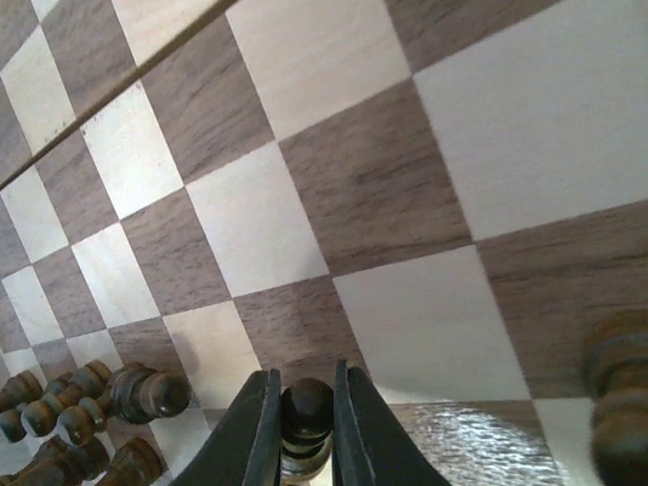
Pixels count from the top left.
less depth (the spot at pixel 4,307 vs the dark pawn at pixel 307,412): The dark pawn at pixel 307,412
